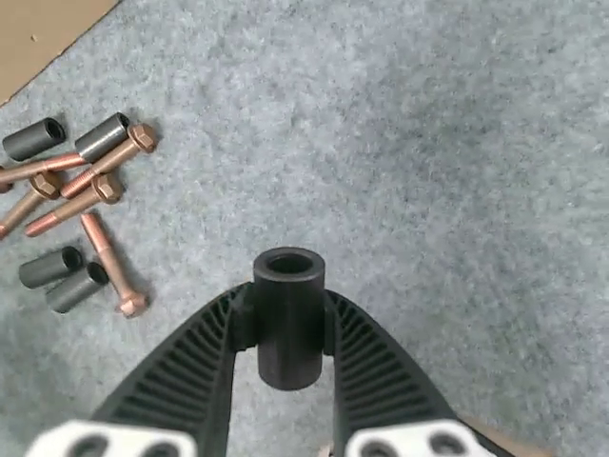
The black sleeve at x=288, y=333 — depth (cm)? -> I'd say 11.9 centimetres.
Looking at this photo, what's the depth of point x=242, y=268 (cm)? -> 26.3 centimetres or so.
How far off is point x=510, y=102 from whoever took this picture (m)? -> It's roughly 0.238 metres from the lens.
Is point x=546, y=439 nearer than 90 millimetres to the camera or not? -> No
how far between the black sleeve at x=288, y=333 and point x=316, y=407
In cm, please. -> That's roughly 15.0 centimetres.
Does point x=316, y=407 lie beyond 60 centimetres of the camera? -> No
